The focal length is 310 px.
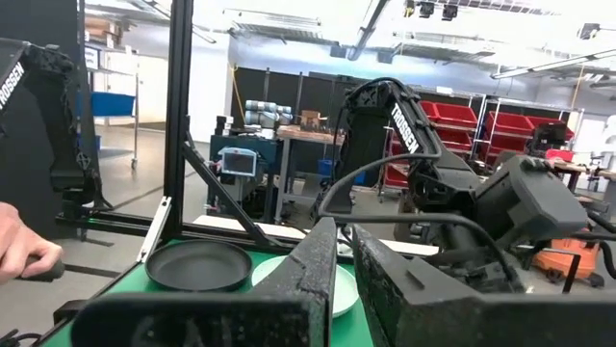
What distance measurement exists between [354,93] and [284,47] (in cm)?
449.0

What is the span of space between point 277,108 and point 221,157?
62.9 cm

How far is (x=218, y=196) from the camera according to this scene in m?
0.671

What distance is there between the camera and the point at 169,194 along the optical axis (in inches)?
26.35

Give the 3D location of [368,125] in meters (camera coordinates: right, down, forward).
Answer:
(0.105, -0.087, 0.556)

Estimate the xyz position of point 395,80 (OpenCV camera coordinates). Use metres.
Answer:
(0.133, -0.146, 0.482)

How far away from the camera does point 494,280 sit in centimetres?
28.2

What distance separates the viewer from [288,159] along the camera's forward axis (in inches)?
105.12

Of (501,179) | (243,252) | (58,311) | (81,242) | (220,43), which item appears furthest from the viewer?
(220,43)

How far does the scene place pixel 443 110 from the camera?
362.7 cm

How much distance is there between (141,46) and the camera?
14.278ft

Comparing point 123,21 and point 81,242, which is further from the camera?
point 123,21

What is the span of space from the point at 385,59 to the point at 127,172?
384.7 centimetres

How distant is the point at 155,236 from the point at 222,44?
4148 millimetres

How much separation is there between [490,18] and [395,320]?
4.853m

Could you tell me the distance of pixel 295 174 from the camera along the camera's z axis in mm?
3154

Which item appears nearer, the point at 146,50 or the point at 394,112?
the point at 394,112

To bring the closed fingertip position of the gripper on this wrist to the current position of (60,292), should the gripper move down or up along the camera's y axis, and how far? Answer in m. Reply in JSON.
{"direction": "down", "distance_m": 0.614}

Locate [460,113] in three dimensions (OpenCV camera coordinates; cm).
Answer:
(176.7, -71.6, 361.9)

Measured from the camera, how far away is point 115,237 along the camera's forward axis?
2.332 m

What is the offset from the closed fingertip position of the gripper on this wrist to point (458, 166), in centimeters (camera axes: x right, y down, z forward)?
(17.5, -2.9, 27.7)

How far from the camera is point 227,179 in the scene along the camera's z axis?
8.733ft

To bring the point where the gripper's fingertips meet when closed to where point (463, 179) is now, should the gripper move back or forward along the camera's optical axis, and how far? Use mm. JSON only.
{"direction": "forward", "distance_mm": 254}

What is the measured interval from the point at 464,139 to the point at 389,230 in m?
1.637

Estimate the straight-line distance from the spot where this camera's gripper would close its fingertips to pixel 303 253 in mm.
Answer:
34

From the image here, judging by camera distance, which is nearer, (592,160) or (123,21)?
(592,160)

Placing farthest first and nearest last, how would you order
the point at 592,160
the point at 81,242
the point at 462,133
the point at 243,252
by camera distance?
the point at 462,133, the point at 592,160, the point at 81,242, the point at 243,252
